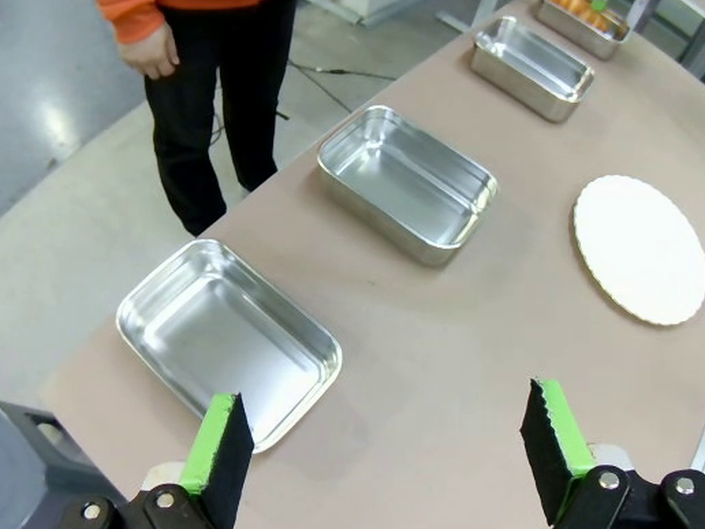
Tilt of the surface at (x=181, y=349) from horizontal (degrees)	2°
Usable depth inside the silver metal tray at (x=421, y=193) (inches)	2.0 inches
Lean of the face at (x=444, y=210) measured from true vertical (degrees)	87°
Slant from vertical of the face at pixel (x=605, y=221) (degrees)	86°
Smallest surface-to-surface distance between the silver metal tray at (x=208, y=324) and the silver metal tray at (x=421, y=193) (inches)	5.0 inches
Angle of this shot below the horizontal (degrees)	61°
